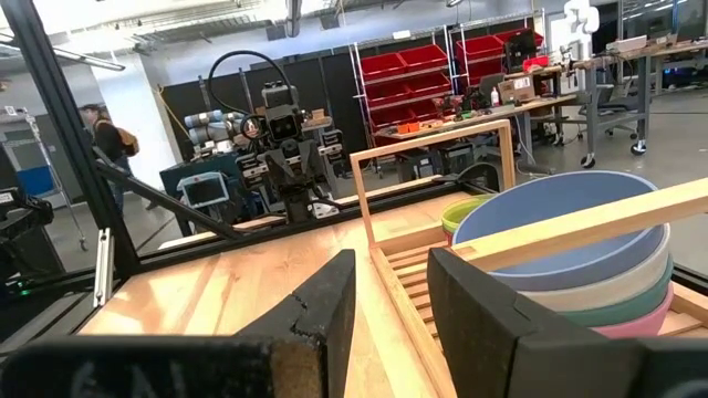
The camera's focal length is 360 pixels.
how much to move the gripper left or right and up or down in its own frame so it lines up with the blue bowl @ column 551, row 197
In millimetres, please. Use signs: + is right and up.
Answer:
[170, -55]
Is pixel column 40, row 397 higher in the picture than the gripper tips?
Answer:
no
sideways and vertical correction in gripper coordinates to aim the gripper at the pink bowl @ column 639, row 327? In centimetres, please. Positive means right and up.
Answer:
[17.2, -9.9]
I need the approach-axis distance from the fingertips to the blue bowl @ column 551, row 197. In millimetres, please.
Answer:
212
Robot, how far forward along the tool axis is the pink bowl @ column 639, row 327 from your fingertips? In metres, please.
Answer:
0.088
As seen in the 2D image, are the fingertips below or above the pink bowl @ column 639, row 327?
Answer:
above
